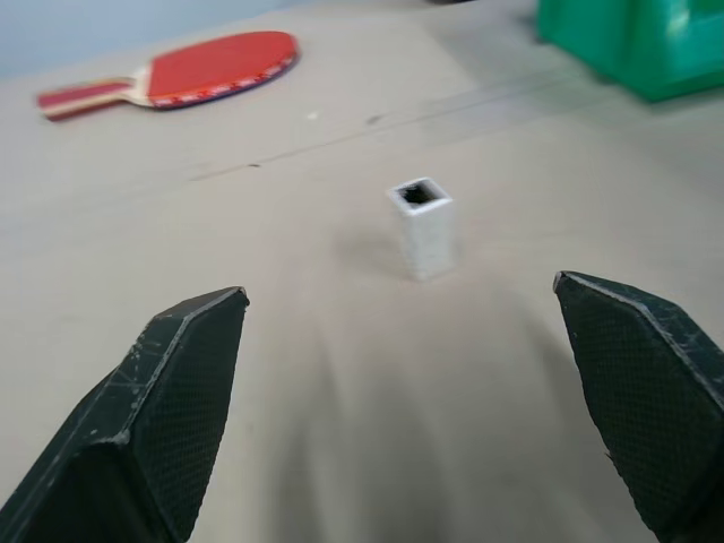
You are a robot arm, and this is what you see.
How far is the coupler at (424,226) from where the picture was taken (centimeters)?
The distance from the camera to the coupler at (424,226) is 15.8 centimeters.
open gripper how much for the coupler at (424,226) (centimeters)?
The coupler at (424,226) has a width of 1.8 centimeters.
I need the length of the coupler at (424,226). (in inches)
The estimated length of the coupler at (424,226) is 1.4 inches.
